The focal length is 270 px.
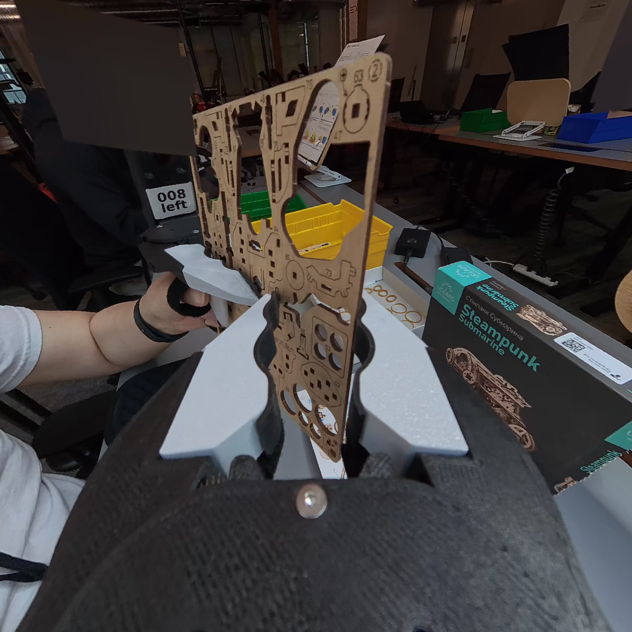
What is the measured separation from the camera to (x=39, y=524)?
29.6cm

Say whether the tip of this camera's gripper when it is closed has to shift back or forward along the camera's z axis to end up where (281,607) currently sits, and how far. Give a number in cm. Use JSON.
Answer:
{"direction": "back", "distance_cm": 11.5}

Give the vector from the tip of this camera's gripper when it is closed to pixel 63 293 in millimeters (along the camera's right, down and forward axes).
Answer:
(-923, -68, 817)

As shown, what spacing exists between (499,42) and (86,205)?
21.267 feet

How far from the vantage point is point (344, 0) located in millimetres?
4863

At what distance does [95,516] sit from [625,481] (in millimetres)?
451

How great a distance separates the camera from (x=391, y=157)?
10.202ft

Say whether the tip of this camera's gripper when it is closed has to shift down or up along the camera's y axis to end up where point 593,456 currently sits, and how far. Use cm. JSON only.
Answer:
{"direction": "down", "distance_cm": 12.0}

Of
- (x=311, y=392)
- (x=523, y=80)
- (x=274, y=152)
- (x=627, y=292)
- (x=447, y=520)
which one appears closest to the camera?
(x=447, y=520)

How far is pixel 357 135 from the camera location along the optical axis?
8.8cm

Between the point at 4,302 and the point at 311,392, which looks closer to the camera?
the point at 311,392

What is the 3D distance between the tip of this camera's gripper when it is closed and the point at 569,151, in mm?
1810

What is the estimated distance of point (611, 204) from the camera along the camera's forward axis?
2418mm

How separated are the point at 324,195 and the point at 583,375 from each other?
1.050 metres

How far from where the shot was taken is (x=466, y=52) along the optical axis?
4.701 m

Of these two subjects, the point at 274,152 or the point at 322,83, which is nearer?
the point at 322,83

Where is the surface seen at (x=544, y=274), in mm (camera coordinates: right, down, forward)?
(1390, -256, 1615)

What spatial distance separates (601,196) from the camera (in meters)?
2.568

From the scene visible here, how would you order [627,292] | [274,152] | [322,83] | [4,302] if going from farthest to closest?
[4,302] → [627,292] → [274,152] → [322,83]

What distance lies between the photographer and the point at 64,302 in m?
0.971

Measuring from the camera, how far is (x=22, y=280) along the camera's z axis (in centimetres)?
214.2

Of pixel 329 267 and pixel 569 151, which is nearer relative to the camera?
pixel 329 267

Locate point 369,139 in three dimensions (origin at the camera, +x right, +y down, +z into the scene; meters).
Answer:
(0.017, -0.057, 0.085)

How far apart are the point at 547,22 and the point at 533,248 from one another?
4296 mm

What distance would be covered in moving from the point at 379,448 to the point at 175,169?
26.1 centimetres

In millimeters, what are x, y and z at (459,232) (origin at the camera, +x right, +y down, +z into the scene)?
(1220, -709, 2261)

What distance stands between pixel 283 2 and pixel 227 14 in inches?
40.88
